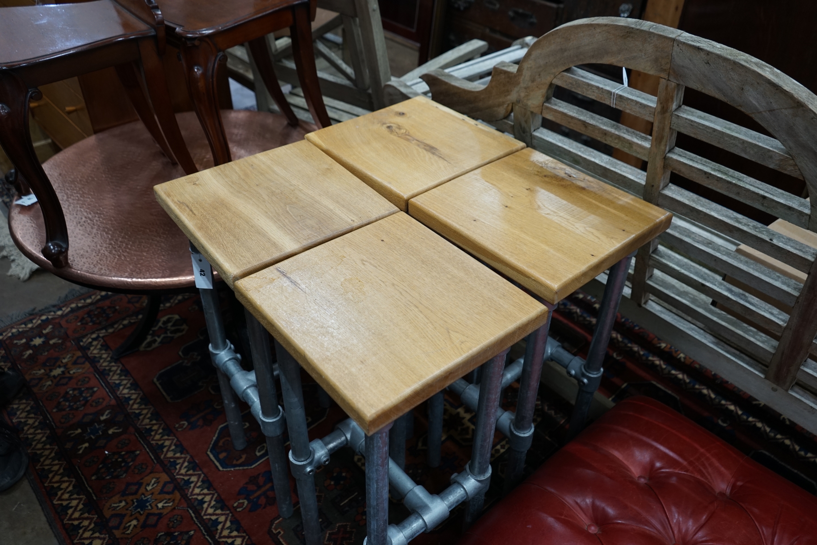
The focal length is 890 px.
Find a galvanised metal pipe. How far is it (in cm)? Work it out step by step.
Pixel: (270, 412)
Opposite edges: (248, 310), (287, 518)
Apparent span = sqrt((287 - 248)**2 + (518 - 310)**2) = 212 px
Actual span ~ 38.4 cm
Depth = focal length * actual span / apparent span = 890 * 38.4 / 212 = 161.2 cm
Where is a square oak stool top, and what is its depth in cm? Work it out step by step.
Pixel: (387, 315)
Opposite edges: (240, 301), (544, 320)
Apparent span = sqrt((544 - 240)**2 + (320 - 301)**2) = 305 px
Actual span ~ 45.5 cm
Depth = focal length * actual span / apparent span = 890 * 45.5 / 305 = 132.8 cm
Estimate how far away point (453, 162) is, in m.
1.643
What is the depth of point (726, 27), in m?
2.368
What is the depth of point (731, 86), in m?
1.420
